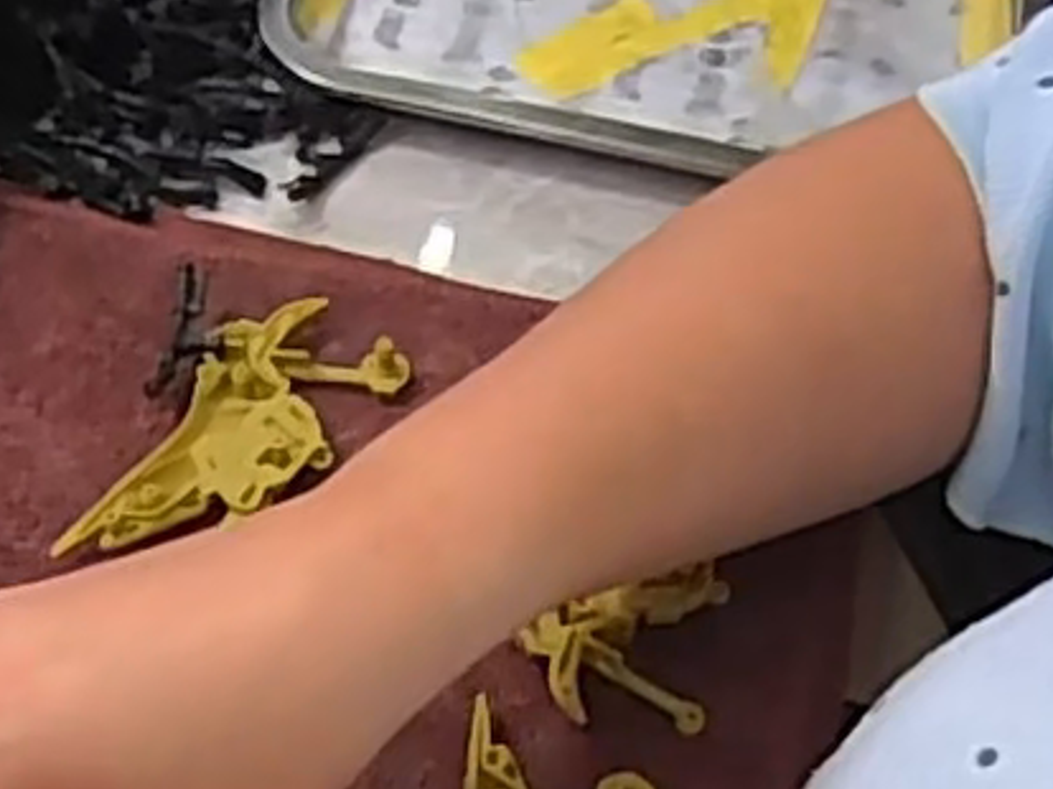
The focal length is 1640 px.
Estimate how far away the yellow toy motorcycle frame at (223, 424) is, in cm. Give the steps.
Edges: (324, 298), (64, 563)
Real span: about 10.2 cm
Span in pixels = sqrt((324 - 64)^2 + (563 - 298)^2) = 371 px
Depth = focal length * real span / span in pixels = 1640 * 10.2 / 371 = 45.1 cm
